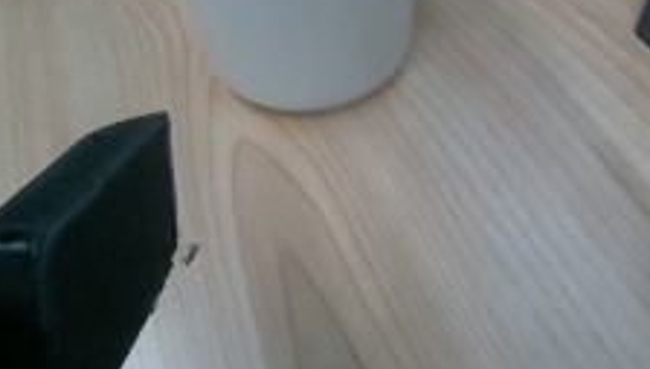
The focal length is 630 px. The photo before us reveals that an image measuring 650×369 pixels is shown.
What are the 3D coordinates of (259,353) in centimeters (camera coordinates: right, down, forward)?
(-1.5, 3.8, 15.0)

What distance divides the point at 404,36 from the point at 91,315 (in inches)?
5.24

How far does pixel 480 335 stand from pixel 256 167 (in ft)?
0.25

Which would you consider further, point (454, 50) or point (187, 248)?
point (454, 50)

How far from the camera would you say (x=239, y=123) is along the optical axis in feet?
0.62

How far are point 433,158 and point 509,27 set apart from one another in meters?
0.06

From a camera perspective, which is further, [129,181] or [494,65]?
[494,65]

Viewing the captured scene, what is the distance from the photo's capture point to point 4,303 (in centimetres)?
6.6

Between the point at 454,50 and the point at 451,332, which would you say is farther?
the point at 454,50

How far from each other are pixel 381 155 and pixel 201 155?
0.169 ft

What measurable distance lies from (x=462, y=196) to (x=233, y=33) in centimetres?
7.5

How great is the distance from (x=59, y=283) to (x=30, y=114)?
14.9cm

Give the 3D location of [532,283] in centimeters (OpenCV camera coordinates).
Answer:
(5.0, 2.4, 15.3)

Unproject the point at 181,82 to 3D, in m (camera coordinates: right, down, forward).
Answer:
(-0.045, -0.032, 0.200)

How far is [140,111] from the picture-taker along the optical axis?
0.640 feet

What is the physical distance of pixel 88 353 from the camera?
0.07m

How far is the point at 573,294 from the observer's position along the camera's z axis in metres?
0.15

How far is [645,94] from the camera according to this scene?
0.18 m

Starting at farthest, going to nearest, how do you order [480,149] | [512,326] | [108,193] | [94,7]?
[94,7] → [480,149] → [512,326] → [108,193]

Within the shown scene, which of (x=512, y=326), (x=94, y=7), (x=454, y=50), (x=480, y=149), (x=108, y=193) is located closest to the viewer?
(x=108, y=193)

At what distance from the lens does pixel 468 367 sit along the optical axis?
144mm

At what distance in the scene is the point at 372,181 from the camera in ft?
0.57

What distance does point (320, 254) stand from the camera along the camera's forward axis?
0.533ft
